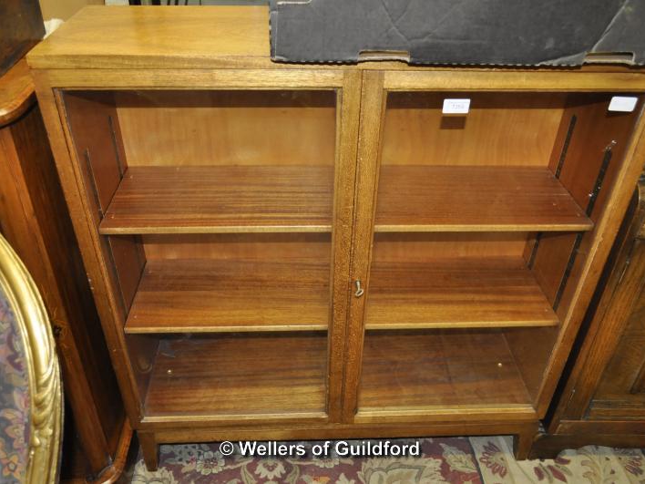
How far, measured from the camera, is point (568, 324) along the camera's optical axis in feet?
4.00

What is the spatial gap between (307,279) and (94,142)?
0.56 meters

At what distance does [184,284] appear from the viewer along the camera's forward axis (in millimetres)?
1325

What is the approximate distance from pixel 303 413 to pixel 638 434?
0.85 m

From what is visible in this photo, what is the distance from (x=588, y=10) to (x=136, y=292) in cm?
105

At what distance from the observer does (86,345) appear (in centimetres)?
119

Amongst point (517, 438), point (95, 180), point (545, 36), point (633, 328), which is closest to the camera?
point (545, 36)

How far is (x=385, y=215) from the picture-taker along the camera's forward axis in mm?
1109

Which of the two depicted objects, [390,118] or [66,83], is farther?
[390,118]

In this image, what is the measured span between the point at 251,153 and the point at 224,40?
329 millimetres

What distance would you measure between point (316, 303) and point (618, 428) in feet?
2.72

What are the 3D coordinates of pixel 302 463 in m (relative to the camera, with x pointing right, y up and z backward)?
(-0.05, -0.58, -1.46)

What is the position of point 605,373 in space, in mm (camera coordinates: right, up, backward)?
(660, -306, -1303)

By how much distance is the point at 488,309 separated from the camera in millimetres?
1286

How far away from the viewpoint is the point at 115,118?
1145 millimetres

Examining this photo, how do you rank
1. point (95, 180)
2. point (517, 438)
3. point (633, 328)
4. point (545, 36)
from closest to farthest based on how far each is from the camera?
point (545, 36), point (95, 180), point (633, 328), point (517, 438)

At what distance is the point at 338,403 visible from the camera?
4.38 ft

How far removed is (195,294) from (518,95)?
0.84 metres

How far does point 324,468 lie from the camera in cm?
145

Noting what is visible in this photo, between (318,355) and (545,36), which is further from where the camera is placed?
(318,355)

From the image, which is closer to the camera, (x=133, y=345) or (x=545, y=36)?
(x=545, y=36)

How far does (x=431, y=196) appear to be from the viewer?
46.2 inches

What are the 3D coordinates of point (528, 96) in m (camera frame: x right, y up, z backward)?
(0.43, 0.30, -1.16)
